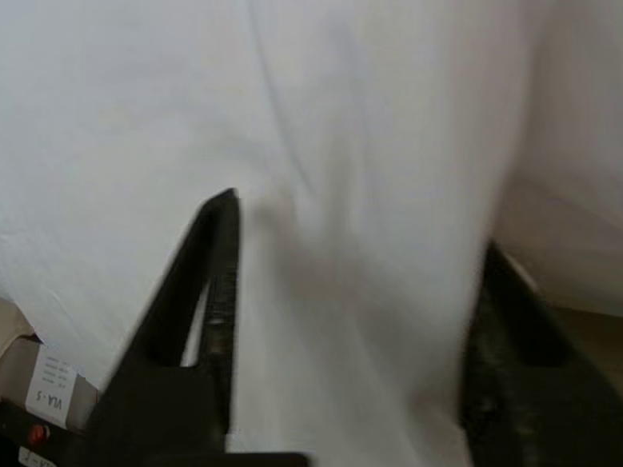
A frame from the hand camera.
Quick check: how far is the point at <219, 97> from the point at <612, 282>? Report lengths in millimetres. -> Around 157 mm.
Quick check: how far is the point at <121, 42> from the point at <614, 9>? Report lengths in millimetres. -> Around 154 mm.
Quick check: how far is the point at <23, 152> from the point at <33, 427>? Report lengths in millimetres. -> Around 646 mm.
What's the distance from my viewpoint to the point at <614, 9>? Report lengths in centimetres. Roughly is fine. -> Around 13 cm.
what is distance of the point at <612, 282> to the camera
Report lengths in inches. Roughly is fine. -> Around 8 in.
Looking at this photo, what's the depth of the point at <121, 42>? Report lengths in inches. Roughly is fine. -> Around 7 in.
